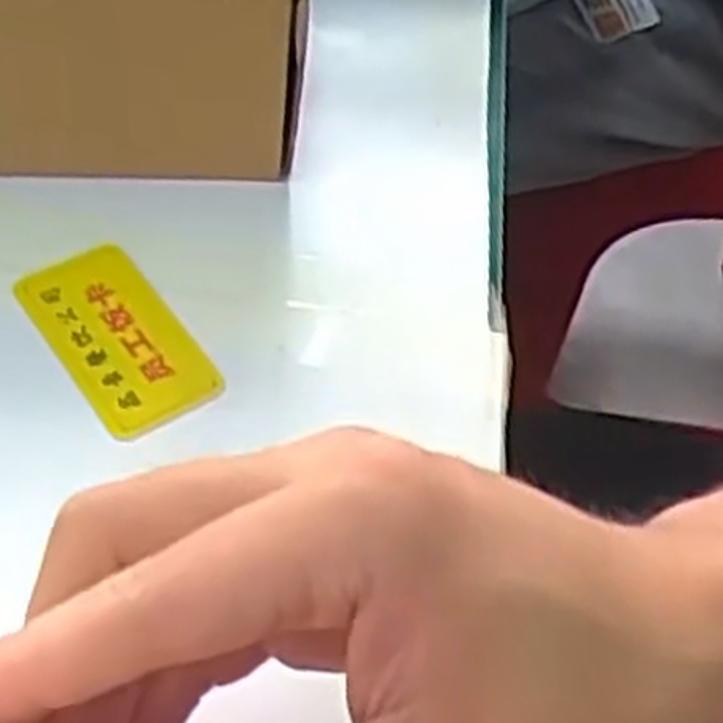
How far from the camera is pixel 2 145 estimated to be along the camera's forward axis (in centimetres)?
38.5

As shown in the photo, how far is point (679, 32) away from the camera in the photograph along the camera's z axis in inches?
30.47

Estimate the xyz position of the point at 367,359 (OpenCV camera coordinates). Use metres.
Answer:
(0.001, -0.001, 0.357)

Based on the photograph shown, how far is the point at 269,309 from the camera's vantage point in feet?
1.198

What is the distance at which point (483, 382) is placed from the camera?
36.0cm

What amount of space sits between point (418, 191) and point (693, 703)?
21.5 centimetres

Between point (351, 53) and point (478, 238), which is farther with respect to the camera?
point (351, 53)

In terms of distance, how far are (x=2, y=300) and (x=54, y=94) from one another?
0.065m

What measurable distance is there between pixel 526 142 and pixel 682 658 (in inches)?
22.75

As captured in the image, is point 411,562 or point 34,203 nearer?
point 411,562

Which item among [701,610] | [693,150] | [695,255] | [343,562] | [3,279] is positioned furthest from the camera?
[695,255]

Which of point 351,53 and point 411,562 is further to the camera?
point 351,53

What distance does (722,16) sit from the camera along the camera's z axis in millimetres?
773

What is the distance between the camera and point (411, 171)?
1.352 ft

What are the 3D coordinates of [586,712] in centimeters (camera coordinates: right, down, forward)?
(3.7, 5.8, 21.7)

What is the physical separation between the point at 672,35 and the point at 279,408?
1.716ft

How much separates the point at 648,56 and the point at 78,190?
1.586 feet

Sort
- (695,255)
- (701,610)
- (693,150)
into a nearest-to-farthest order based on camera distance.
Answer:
1. (701,610)
2. (693,150)
3. (695,255)

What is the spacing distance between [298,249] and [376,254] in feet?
0.078

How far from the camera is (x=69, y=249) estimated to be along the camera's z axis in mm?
375

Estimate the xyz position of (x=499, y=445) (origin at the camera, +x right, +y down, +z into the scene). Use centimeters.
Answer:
(3.7, 2.3, 35.3)

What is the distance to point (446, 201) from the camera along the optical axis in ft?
1.325

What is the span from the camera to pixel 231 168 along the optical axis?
397mm
